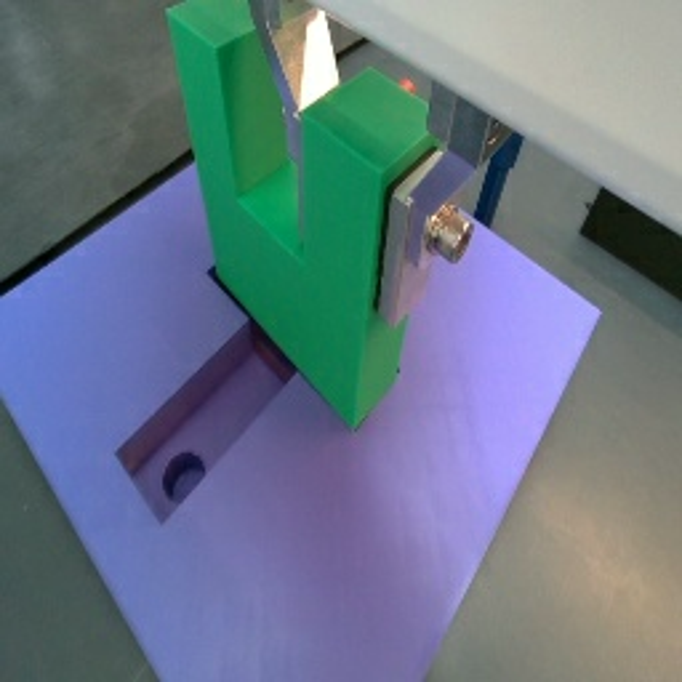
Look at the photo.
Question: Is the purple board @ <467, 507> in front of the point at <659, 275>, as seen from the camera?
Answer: yes

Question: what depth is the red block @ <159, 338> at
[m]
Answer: not visible

